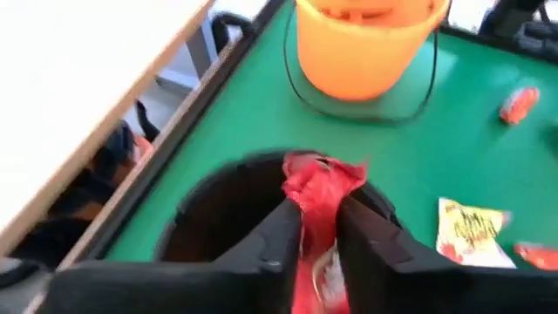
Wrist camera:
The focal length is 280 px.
> Can you tell how far pixel (387, 111) is from the camera?
0.398 metres
> the red candy located at (322, 187) further from lens than pixel (493, 237)
Answer yes or no.
no
> Is the camera more than 0.2 metres away from pixel (263, 110)? Answer yes or no.
yes
> Tell me how far into the scene pixel (312, 272) sits, measured from the camera.
0.106 metres
